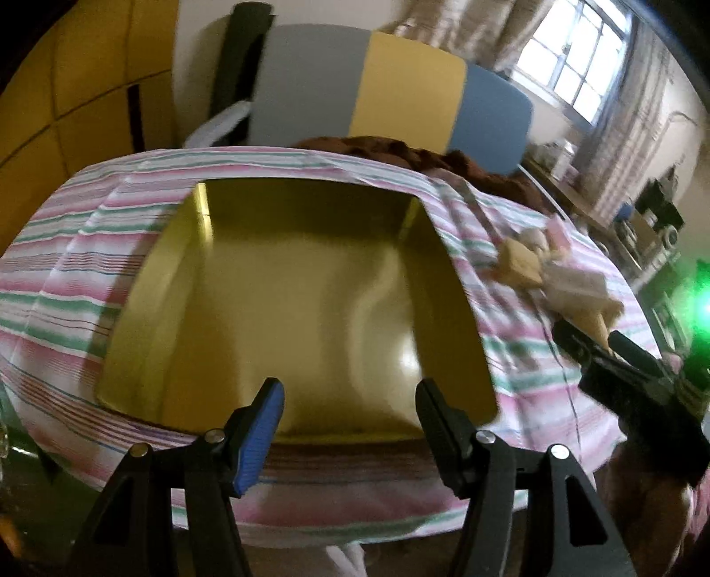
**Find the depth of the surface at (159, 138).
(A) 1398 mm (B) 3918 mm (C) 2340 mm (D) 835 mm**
(D)

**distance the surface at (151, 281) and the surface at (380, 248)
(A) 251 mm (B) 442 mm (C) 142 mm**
(A)

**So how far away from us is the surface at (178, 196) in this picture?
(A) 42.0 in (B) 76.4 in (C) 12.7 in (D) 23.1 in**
(C)

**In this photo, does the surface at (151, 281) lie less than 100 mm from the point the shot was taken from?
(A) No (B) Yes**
(A)

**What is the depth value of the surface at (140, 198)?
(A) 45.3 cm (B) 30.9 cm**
(B)

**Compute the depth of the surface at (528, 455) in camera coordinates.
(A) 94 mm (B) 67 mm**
(B)

